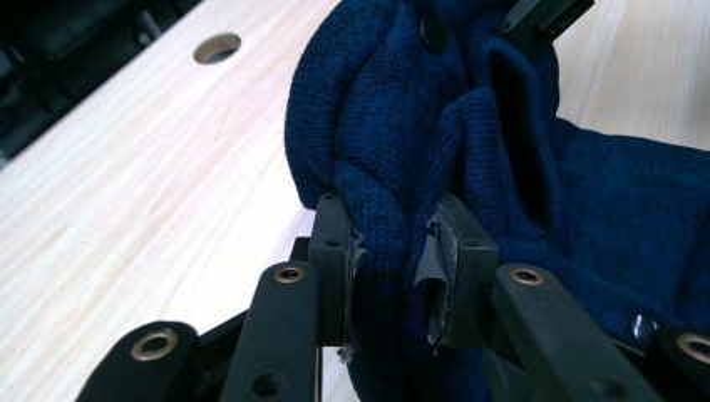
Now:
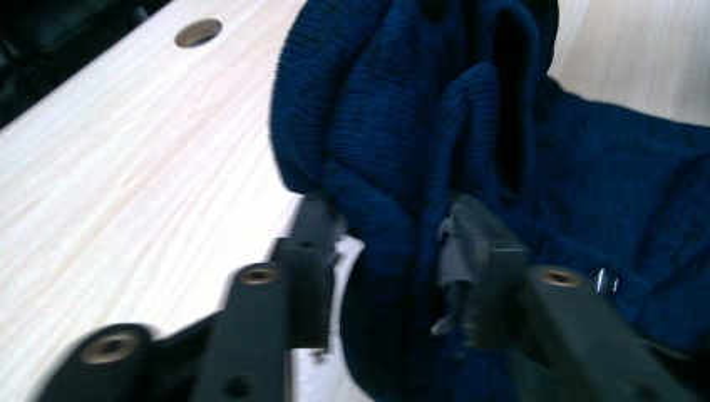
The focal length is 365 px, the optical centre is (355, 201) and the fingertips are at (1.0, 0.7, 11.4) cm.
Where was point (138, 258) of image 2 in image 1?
[172, 291]
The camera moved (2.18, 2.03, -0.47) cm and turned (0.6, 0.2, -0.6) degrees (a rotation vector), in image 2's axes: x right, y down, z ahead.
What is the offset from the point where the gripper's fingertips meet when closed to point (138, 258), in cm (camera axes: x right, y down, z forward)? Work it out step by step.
In image 1: (172, 291)
Lens distortion: small
With the camera's turn undone = (172, 291) rotated by (-0.6, -0.2, 0.6) degrees = (169, 293)
Disparity in y = 293 - 258 = 35 px
Pixels from centre = 293 - 201 = 92 px
Depth = (focal length · move down - pixels from centre · move ahead) / disparity = (365 · 2.03 - 92 · (-0.47)) / 35 = (740.95 - (-43.24)) / 35 = 784.19 / 35 = 22.4 cm
Right of the camera ≈ -13.5 cm
Down from the camera ≈ 3.6 cm
From the fingertips = (right, down, depth) - fingertips = (-13.5, 3.6, 22.4) - (1.0, 0.7, 11.4) = (-14.5, 2.9, 11.0) cm
Between the fingers? no
